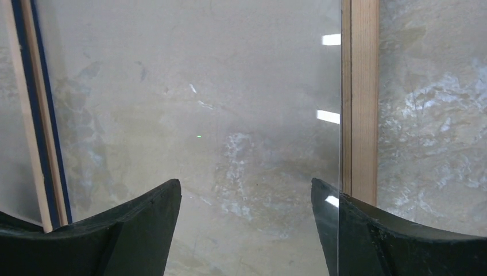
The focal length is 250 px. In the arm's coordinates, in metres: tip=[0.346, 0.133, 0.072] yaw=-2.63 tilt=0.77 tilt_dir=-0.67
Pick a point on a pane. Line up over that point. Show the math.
Pane: pixel (195, 81)
Where the gripper would land: (269, 166)
Gap right in the picture ~ -0.063 m
Gap up in the picture ~ 0.068 m
Picture right, in the arm's axes = (cos(yaw), sin(yaw)) = (cos(-2.63), sin(-2.63)) = (-0.872, -0.490)
Picture up, in the arm's axes = (-sin(yaw), cos(yaw)) = (0.490, -0.872)
Move = gap right * picture right + gap up * picture up = -0.063 * (-0.872, -0.490) + 0.068 * (0.490, -0.872) = (0.088, -0.028) m
Target = tip + move = (0.346, 0.133) + (0.088, -0.028) = (0.434, 0.105) m
Length of the move = sqrt(0.088**2 + (-0.028)**2) = 0.092 m
Lined up to begin with (within 0.02 m)? 0.092 >= 0.02, so no
